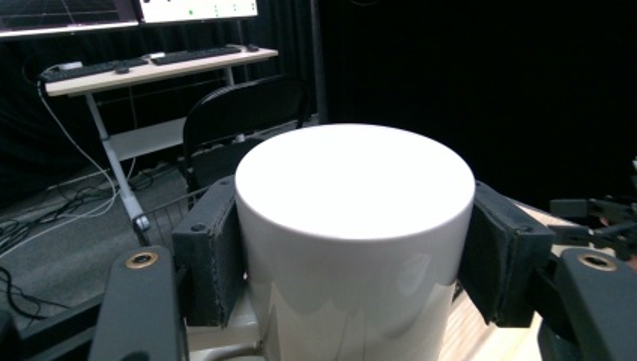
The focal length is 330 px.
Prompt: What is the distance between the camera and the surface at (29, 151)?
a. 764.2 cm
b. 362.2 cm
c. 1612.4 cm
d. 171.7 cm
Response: d

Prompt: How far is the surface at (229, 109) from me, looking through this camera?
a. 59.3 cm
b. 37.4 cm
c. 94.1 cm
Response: c

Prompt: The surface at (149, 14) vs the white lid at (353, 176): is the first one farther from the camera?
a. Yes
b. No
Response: a

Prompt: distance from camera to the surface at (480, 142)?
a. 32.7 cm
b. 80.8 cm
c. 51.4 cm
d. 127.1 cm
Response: d

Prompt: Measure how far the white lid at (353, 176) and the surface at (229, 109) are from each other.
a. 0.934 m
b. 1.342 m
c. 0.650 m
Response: a

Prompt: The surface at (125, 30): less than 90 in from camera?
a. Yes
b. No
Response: a

